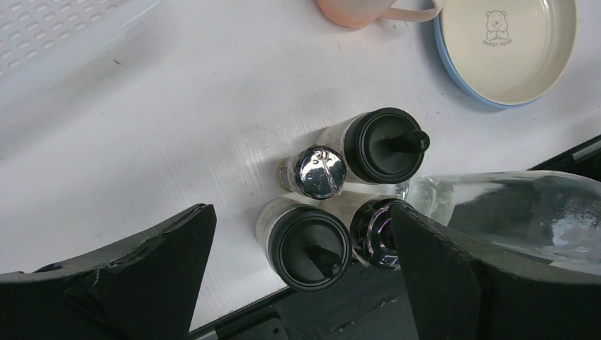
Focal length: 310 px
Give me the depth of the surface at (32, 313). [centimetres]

Approximately 5.3 cm.

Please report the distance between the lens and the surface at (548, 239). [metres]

Estimated at 0.187 m.

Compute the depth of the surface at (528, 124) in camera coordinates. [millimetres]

I'd say 418 mm.

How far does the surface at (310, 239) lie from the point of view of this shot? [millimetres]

Somewhere near 223 mm.

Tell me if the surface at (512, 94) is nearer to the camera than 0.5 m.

yes

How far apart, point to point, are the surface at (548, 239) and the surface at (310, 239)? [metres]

I'd say 0.151 m.

